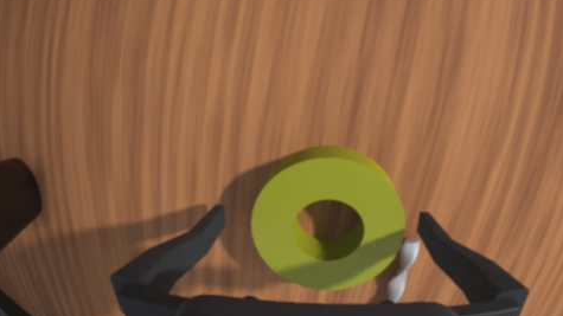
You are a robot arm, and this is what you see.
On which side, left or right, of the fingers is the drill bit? right
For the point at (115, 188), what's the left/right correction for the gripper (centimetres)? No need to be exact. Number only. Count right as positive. -12
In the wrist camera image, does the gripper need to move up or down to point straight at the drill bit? down
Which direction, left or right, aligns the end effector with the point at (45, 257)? left
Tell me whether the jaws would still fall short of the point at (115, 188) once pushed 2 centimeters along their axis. no
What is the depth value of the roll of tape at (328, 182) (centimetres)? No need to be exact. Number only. 13
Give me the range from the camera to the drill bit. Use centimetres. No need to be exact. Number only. 16
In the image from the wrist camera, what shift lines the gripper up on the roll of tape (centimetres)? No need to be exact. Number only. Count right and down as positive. 0, -2
